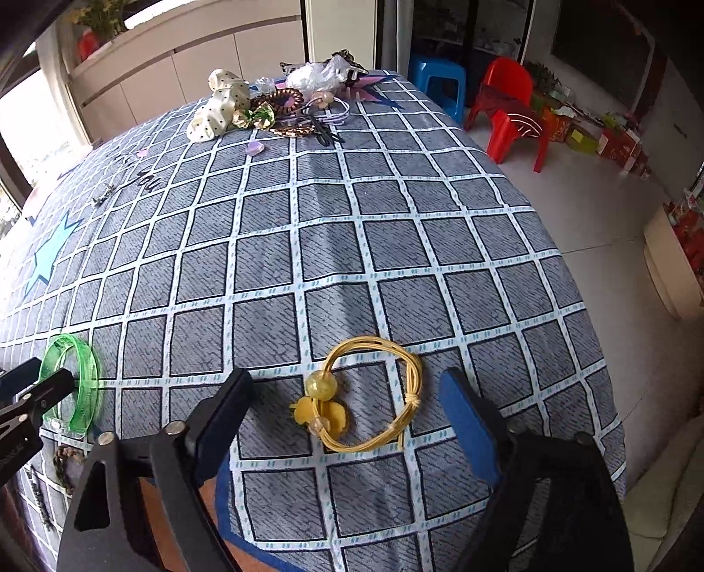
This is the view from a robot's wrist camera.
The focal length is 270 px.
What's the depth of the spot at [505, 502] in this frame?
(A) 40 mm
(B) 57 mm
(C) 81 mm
(A)
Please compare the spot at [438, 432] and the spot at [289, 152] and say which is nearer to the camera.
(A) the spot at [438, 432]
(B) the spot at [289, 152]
(A)
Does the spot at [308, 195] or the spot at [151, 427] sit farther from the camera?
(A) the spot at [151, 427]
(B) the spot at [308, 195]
(B)
